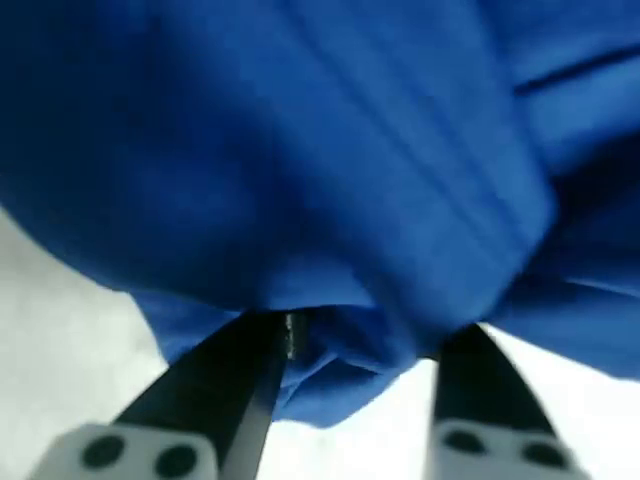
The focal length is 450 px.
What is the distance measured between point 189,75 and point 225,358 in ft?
0.21

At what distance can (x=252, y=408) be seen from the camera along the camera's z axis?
92 mm

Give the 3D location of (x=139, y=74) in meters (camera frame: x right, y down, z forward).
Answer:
(-0.041, -0.036, 0.098)

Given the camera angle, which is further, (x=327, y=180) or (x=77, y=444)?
(x=327, y=180)

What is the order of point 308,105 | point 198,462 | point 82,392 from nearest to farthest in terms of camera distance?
point 198,462 → point 308,105 → point 82,392

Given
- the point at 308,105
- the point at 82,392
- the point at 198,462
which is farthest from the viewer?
the point at 82,392

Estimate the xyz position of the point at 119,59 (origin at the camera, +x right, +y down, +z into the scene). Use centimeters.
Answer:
(-4.5, -3.9, 9.7)

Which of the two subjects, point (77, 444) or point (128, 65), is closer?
point (77, 444)

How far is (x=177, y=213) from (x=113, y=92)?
31mm

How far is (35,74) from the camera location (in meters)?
0.10

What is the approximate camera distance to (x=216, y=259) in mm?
121

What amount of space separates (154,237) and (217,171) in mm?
26

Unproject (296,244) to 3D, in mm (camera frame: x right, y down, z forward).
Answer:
(-9, 1, 118)

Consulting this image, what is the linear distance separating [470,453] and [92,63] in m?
0.11

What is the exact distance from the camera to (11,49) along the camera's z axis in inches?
3.78

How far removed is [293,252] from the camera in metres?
0.12

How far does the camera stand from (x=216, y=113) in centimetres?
10.1

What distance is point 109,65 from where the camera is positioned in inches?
3.84

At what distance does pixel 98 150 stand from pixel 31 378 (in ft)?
0.31

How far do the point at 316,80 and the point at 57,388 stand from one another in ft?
0.45

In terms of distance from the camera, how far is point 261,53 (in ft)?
0.30

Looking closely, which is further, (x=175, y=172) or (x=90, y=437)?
(x=175, y=172)

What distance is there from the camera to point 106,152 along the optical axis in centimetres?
10.8
